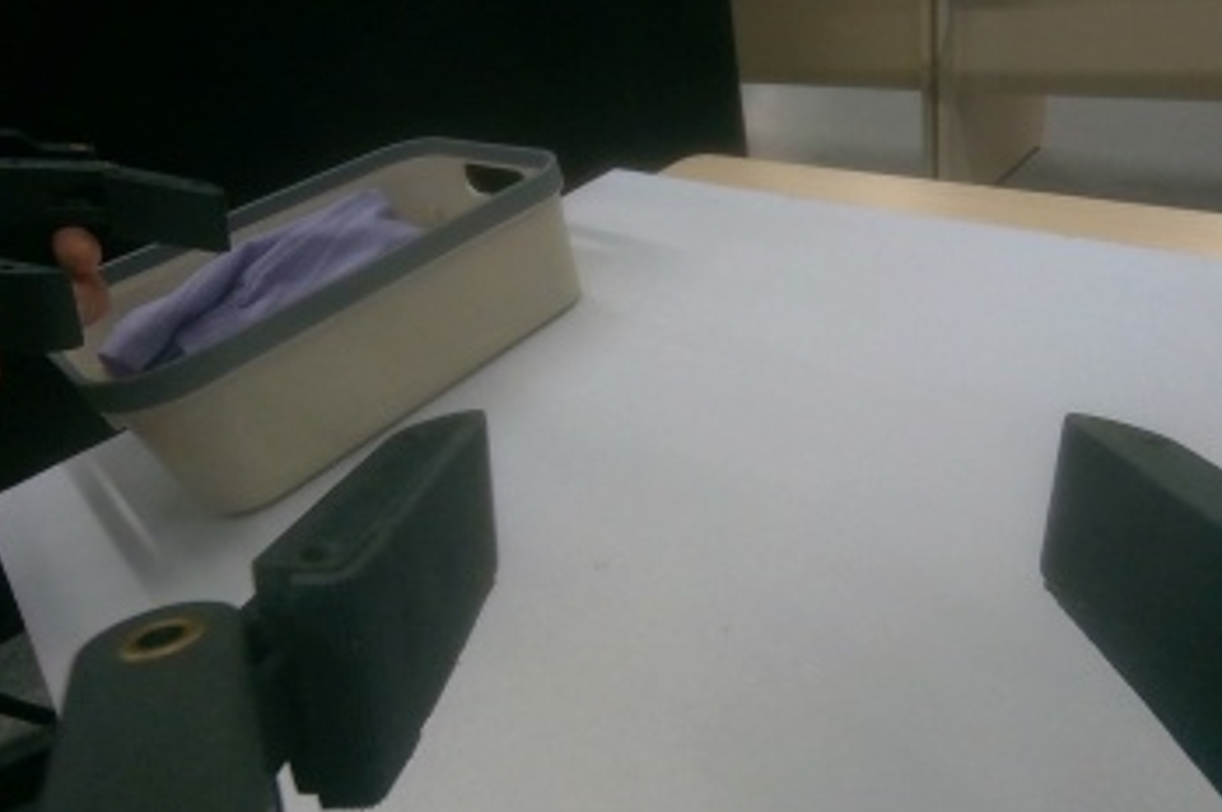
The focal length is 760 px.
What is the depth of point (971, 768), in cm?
21.4
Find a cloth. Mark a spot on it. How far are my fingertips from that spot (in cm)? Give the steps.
Where the fingertips would meet: pixel (759, 447), depth ≈ 11.2 cm
Cloth: pixel (253, 281), depth ≈ 47.7 cm
Forward = object depth - fingertip depth = 47.7 - 11.2 = 36.5 cm
Right of the fingertips ≈ -28.9 cm
Down from the fingertips ≈ -8.3 cm
Straight-line distance = √(forward² + right² + down²) = √(36.5² + (-28.9)² + (-8.3)²) = 47.3 cm
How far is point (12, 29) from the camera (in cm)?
81.0
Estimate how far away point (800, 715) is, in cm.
23.8
